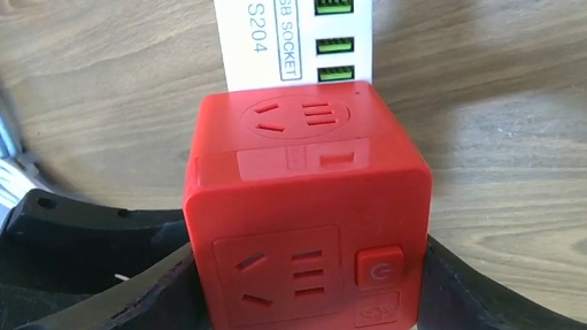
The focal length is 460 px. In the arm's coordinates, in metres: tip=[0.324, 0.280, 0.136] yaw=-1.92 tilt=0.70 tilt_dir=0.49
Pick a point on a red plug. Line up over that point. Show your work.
Red plug: at (307, 200)
Spot straight below the gripper: (314, 245)
Offset right in the picture: about 0.016 m
Offset up in the picture: about 0.031 m
Picture right, in the arm's axes = (cos(yaw), sin(yaw)) = (cos(-1.92), sin(-1.92)) = (-0.342, -0.940)
Picture up, in the arm's axes = (-sin(yaw), cos(yaw)) = (0.940, -0.342)
Move = offset right * picture right + offset up * picture up = 0.016 * (-0.342, -0.940) + 0.031 * (0.940, -0.342) = (0.024, -0.026) m
New position = tip + move = (0.324, 0.280) + (0.024, -0.026) = (0.348, 0.254) m
Length of the move = sqrt(0.024^2 + (-0.026)^2) = 0.035 m
Lined up already (within 0.02 m)? 0.035 >= 0.02, so no
